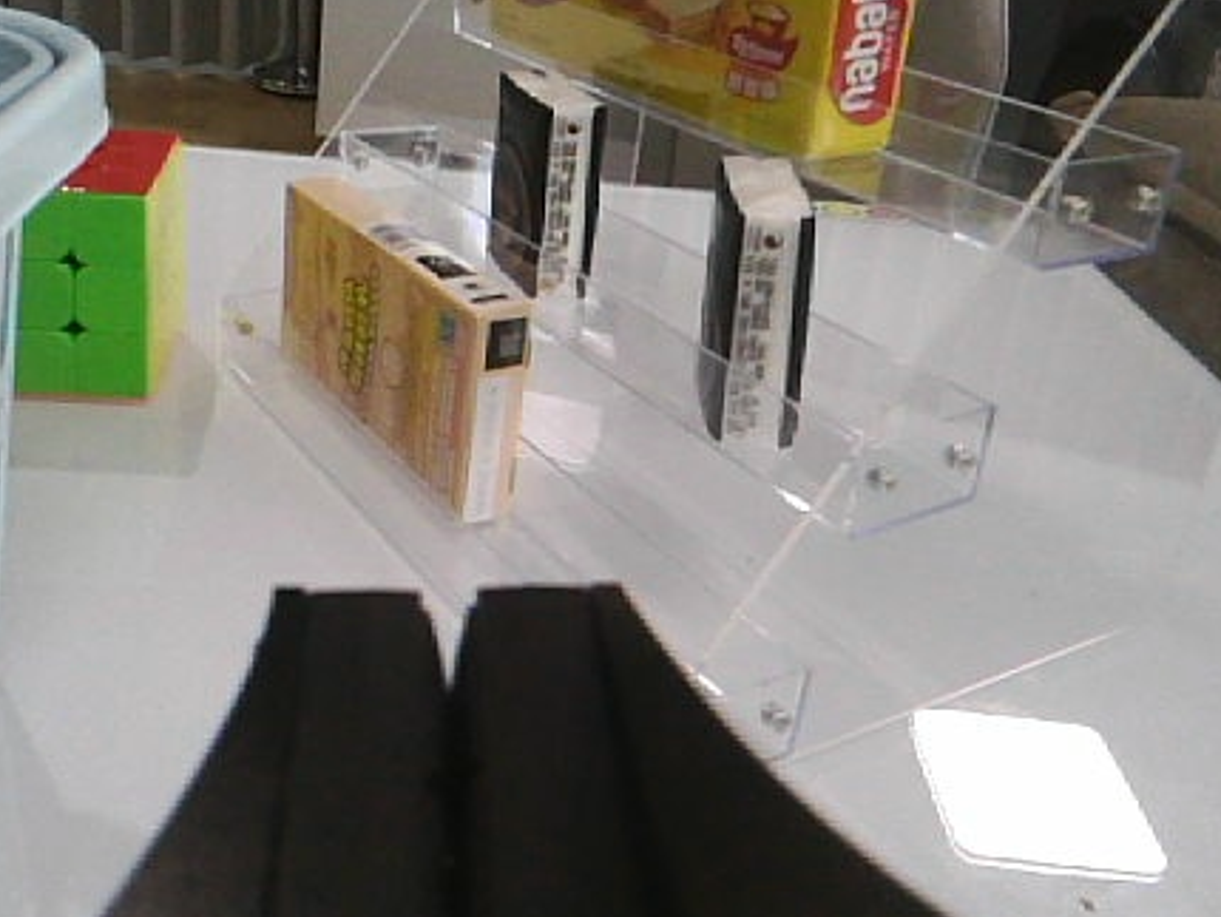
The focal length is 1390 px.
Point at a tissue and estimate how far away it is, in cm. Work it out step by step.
Pixel: (759, 305)
Opposite edges: (745, 439), (768, 161)
Apparent size = √((768 − 745)² + (439 − 161)²) = 279 px
Physical size ≈ 8.3 cm
Distance = focal length × physical size ÷ apparent size = 1390 × 8.3 ÷ 279 = 41.4 cm
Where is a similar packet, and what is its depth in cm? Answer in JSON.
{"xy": [546, 177], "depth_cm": 49.6}
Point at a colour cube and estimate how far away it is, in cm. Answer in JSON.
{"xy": [95, 262], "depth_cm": 55.1}
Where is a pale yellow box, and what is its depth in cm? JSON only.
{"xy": [407, 350], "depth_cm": 51.3}
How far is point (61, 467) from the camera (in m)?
0.53
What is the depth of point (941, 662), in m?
0.46
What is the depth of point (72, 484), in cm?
51.8
